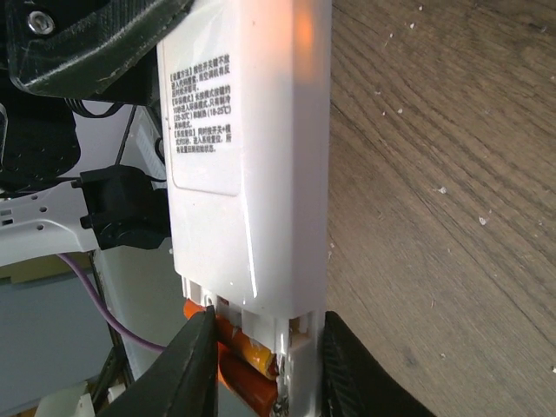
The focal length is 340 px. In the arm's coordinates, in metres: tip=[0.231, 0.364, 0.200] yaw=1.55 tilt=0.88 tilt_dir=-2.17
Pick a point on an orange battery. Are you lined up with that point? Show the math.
Orange battery: pixel (241, 354)
Spot straight below the gripper: (281, 330)
Error right in the image ≈ 0.002 m
Error up in the image ≈ -0.001 m
Image right, in the arm's axes = (cos(yaw), sin(yaw)) = (cos(1.55), sin(1.55)) = (0.021, 1.000)
Image up, in the arm's axes = (-sin(yaw), cos(yaw)) = (-1.000, 0.021)
Move = error right · image right + error up · image up = 0.002 · (0.021, 1.000) + (-0.001) · (-1.000, 0.021) = (0.001, 0.002) m
Target = tip + move = (0.231, 0.364) + (0.001, 0.002) = (0.232, 0.366) m
Distance to move = √(0.001² + 0.002²) = 0.002 m
Lined up (within 0.02 m)? 0.002 < 0.02, so yes
